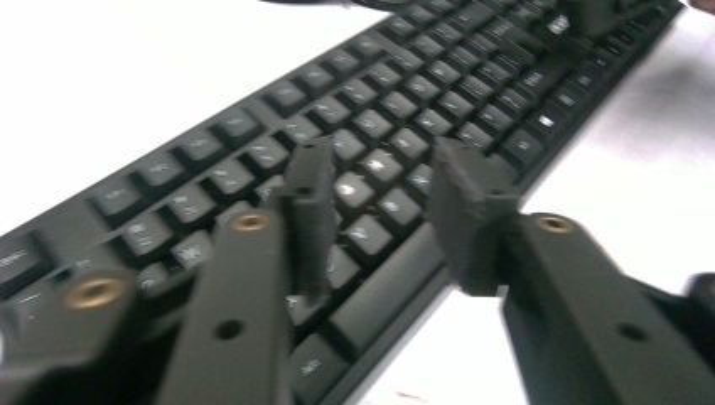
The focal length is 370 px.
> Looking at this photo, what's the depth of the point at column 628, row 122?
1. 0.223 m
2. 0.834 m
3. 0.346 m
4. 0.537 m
1
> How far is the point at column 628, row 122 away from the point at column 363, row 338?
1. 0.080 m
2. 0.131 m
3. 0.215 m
3
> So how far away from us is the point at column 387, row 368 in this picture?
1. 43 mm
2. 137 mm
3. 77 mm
2
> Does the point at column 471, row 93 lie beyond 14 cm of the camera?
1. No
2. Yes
2
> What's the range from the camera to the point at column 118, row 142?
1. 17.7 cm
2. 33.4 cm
1
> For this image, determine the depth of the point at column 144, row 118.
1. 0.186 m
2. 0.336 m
1
